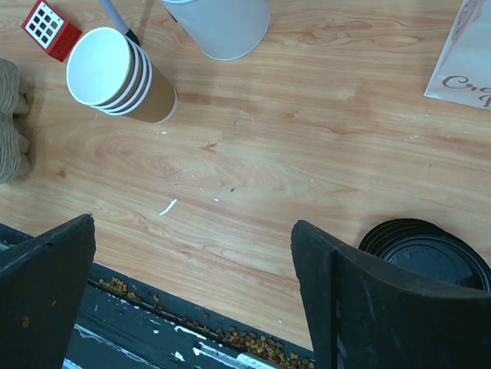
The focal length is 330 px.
approach-axis distance from the fingertips to the black lid ... 5.7 cm.
the cup near (101, 59) left/right of gripper ... Left.
fingertip plane to the paper bag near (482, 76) ... 16.1 cm.
the cup near (101, 59) along-axis offset from the gripper tips ... 25.0 cm.
the black lid left-right offset from the gripper axis ... Right 17.8 cm.
fingertip-to-paper bag lateral offset ... Right 23.6 cm.
